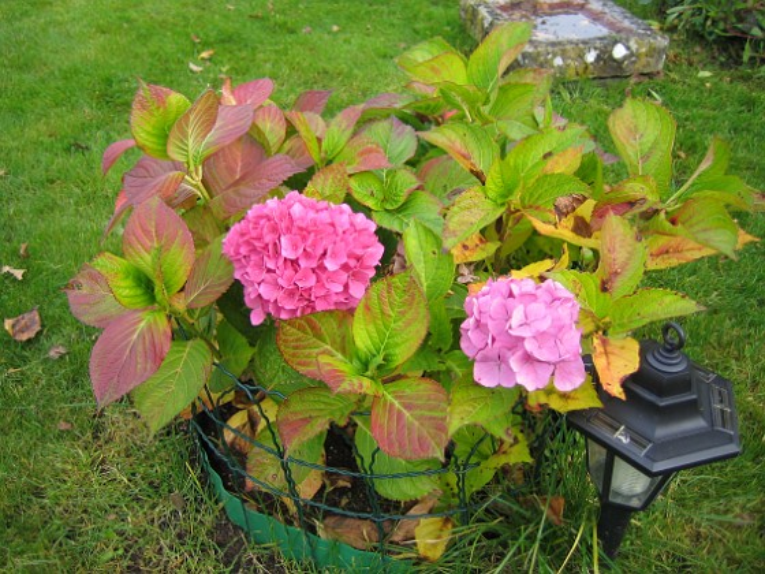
**Can you estimate how wide the lantern glass panel near [630, 484] actually is?**
1.8 inches

**Can you estimate how wide the green leaf near [159, 245] actually is?**
2.7 inches

**Can you estimate how wide the black lantern near [655, 429] actually is?**
5.1 inches

**Can you estimate how wide the pink hydrangea flower cluster near [302, 257] actually is?**
5.7 inches

**Estimate how far from the lens the pink hydrangea flower cluster near [302, 257] is.**
42.7 inches

**How long is the potted hydrangea plant near [390, 276] from one end to the other?**
27.7 inches

**The green leaf near [159, 245] — depth?**
44.9 inches

**What depth would a depth sensor at the camera report for the yellow leaf near [567, 398]?**
42.2 inches

